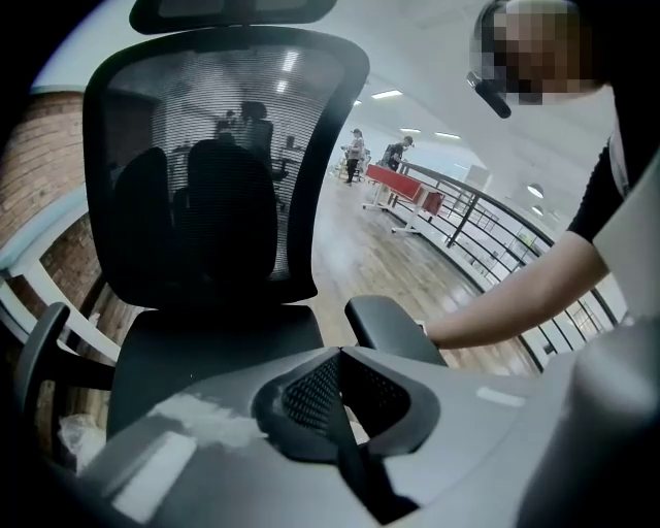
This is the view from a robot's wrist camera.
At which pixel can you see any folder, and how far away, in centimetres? not found
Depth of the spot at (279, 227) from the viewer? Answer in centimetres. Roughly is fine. 24
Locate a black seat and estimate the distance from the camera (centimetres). (205, 340), 25 cm
